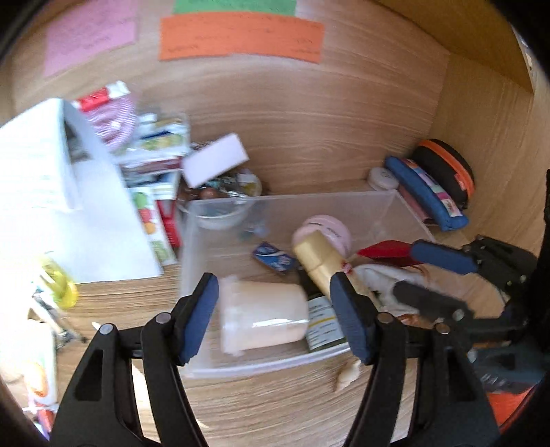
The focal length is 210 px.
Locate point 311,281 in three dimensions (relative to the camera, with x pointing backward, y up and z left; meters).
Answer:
(-0.183, -0.052, -0.033)

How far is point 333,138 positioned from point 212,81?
0.213 meters

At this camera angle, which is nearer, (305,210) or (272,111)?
(305,210)

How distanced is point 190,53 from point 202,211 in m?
0.192

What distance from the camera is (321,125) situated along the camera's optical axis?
301 mm

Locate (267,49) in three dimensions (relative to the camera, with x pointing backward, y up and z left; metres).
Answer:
(-0.197, 0.217, 0.009)

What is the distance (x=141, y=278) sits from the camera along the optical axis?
0.696 ft

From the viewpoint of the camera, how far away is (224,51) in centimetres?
18.5

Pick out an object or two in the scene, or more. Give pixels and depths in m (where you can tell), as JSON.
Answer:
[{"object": "white folder", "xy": [45, 193]}, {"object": "orange-trimmed pouch", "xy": [447, 169], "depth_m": 0.290}, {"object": "pink round case", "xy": [323, 229]}, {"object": "white jar", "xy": [263, 316], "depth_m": 0.143}, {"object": "small bowl", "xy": [220, 210], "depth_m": 0.220}, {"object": "small blue packet", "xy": [275, 261], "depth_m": 0.239}]

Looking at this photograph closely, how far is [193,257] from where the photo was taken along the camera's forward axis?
0.175 metres

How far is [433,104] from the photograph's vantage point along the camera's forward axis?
310 mm

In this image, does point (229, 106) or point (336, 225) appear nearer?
point (336, 225)

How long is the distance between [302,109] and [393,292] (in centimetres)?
26.5

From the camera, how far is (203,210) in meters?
0.214

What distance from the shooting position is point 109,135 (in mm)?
133

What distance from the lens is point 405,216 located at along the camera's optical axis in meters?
0.233

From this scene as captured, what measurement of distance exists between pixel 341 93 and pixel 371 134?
10.9 centimetres

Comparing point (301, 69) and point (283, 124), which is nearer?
point (301, 69)
